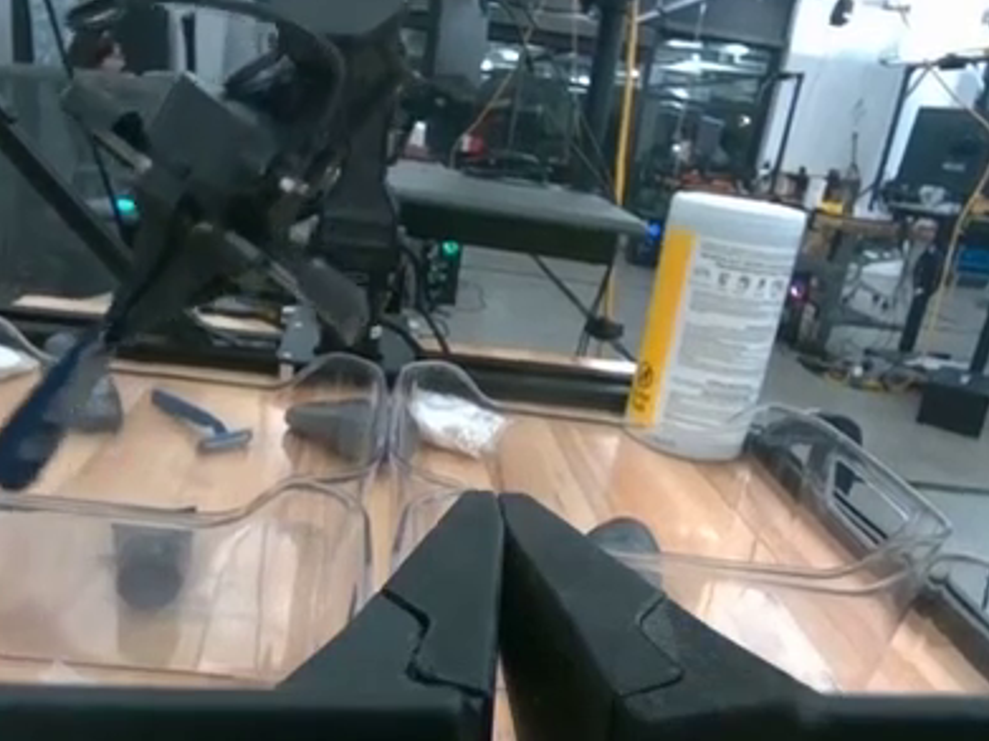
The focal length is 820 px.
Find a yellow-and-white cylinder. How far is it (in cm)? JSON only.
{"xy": [732, 236], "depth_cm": 64.0}
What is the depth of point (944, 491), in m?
3.372
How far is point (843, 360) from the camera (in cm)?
478.8
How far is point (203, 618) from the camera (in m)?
0.348
